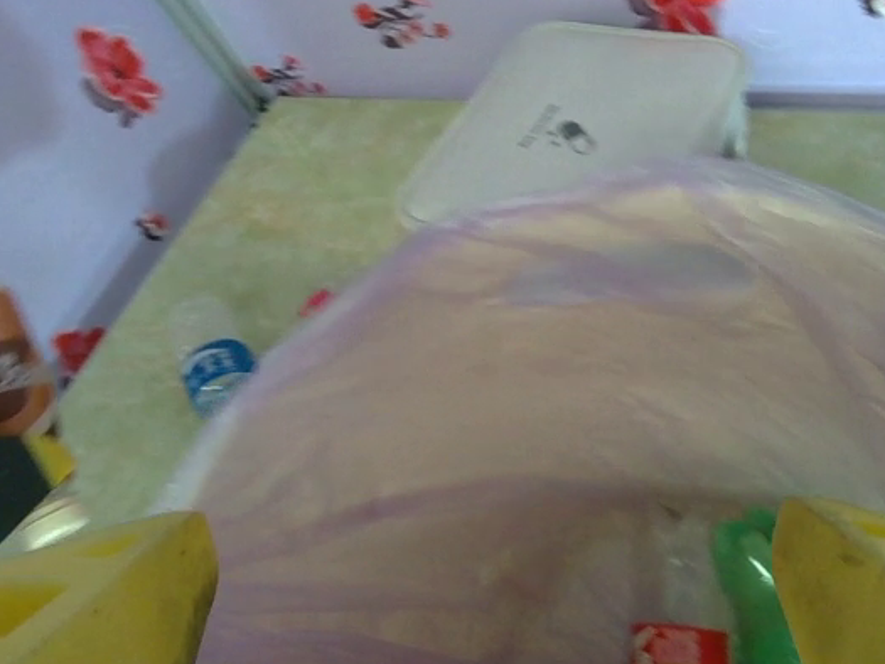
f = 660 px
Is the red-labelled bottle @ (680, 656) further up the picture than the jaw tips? no
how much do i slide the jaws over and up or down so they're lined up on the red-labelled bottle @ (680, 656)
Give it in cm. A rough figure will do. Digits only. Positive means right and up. [10, -24]
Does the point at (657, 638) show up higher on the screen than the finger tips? no
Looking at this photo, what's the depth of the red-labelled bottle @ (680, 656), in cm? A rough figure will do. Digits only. 33
